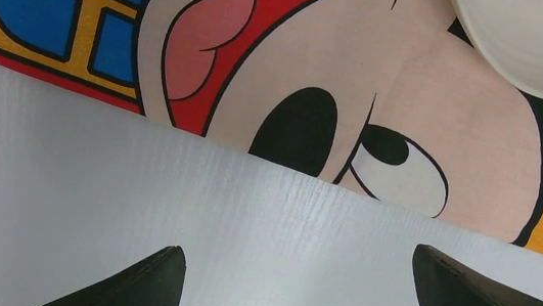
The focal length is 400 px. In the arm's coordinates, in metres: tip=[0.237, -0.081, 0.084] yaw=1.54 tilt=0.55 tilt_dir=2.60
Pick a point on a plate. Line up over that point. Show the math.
Plate: pixel (538, 16)
Where the gripper would land: (259, 191)
Offset right in the image ~ 0.149 m
Offset up in the image ~ 0.085 m
Image right, in the arm's axes = (cos(yaw), sin(yaw)) = (cos(1.54), sin(1.54)) = (0.031, 1.000)
Image up, in the arm's axes = (-sin(yaw), cos(yaw)) = (-1.000, 0.031)
Move = offset right * image right + offset up * image up = 0.149 * (0.031, 1.000) + 0.085 * (-1.000, 0.031) = (-0.080, 0.152) m
New position = tip + move = (0.237, -0.081) + (-0.080, 0.152) = (0.157, 0.071) m
Length of the move = sqrt((-0.080)**2 + 0.152**2) = 0.172 m
Lined up already (within 0.02 m)? 0.172 >= 0.02, so no
